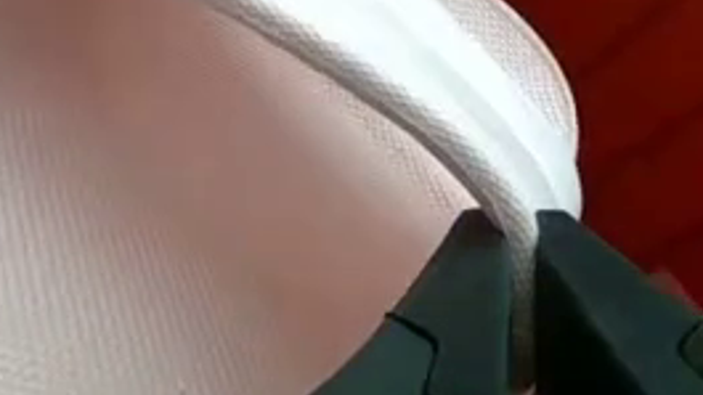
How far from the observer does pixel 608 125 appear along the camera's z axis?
27.9 centimetres

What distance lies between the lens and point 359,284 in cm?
14.6

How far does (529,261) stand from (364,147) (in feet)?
0.191

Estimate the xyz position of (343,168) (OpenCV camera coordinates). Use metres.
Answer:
(-0.001, -0.005, 0.146)

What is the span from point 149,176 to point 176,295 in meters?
0.020

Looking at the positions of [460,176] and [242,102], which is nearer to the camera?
[460,176]

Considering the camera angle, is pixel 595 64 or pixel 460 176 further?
pixel 595 64

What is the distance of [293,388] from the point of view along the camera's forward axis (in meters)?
0.145

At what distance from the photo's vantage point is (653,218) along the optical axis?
0.935 ft

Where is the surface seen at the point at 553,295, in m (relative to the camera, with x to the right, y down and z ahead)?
(0.020, 0.009, 0.083)

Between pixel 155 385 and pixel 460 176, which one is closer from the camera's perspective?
pixel 460 176

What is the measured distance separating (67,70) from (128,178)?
0.067ft

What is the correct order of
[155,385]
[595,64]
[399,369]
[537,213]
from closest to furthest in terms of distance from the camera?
[399,369]
[537,213]
[155,385]
[595,64]

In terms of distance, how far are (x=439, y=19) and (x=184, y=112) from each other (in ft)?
0.166

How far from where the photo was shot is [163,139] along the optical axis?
0.148 m

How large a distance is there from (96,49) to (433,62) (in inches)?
2.43

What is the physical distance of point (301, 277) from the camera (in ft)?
0.485

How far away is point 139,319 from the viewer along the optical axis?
143mm

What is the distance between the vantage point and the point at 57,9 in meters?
0.137

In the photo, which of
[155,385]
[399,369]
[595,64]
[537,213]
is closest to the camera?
[399,369]

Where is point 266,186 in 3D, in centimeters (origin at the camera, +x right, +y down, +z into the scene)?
(-1.4, -0.2, 14.8)

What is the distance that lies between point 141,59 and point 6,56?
0.067ft

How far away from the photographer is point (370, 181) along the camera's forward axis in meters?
0.145
